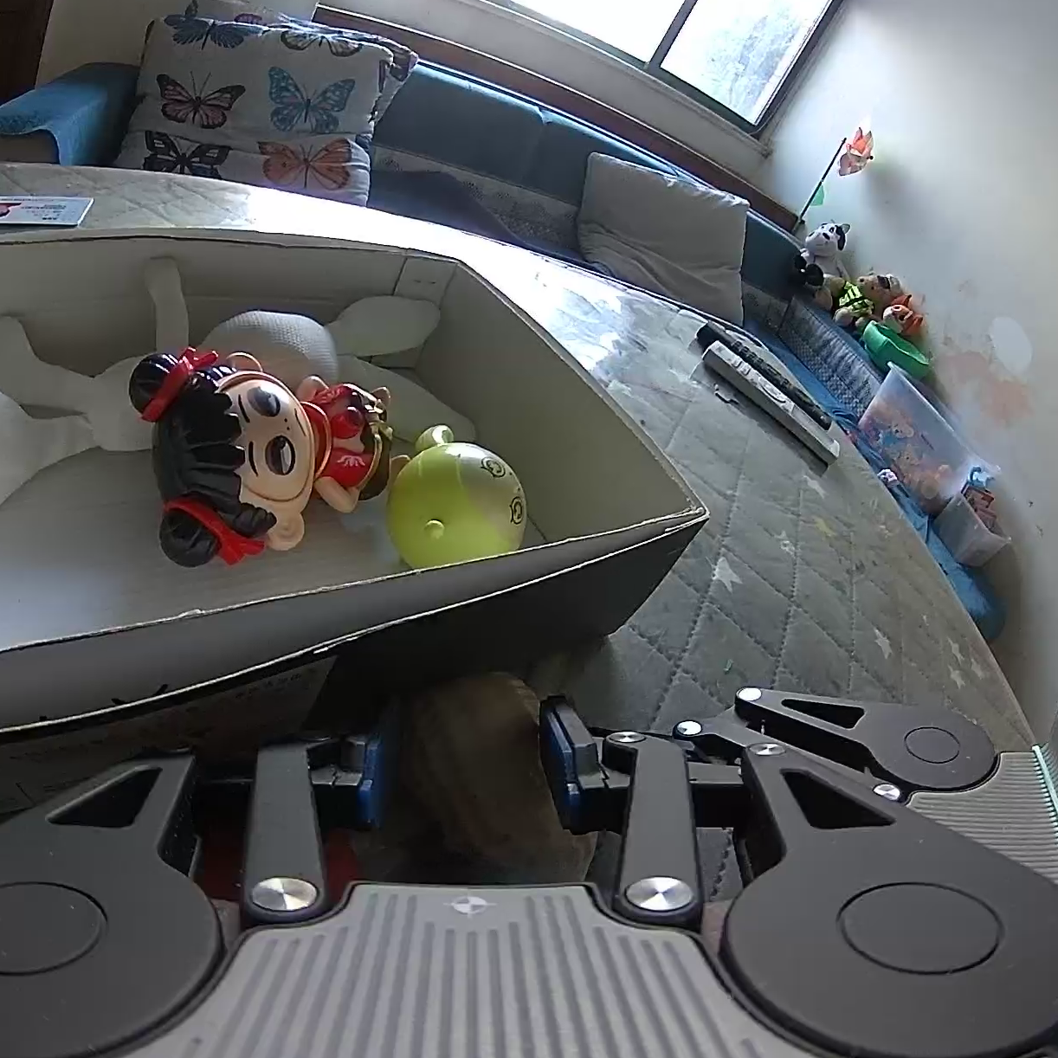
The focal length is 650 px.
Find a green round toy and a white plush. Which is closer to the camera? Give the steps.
Green round toy: at (455, 506), depth ≈ 20.6 cm
White plush: at (12, 448), depth ≈ 17.4 cm
Comparison: 17.4 < 20.6
Answer: white plush
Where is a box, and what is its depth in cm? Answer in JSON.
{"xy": [261, 640], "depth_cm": 11.7}
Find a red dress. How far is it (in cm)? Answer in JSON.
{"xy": [348, 435], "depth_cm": 21.2}
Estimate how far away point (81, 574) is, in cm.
17.6
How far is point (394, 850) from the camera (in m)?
0.169
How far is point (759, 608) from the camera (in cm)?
32.4
